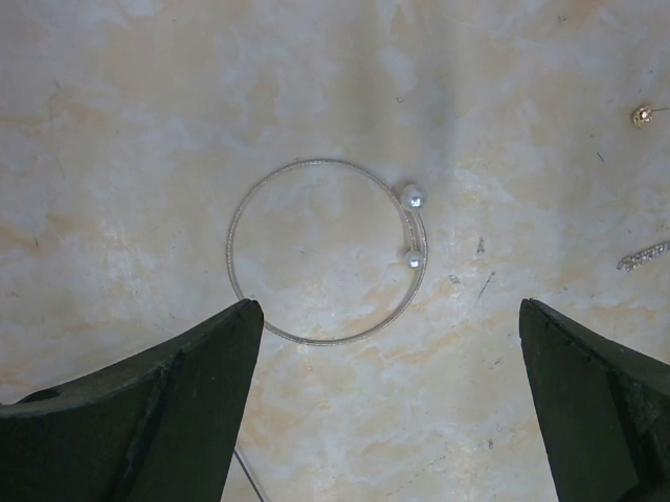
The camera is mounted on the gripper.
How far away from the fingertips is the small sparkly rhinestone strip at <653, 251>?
0.233 m
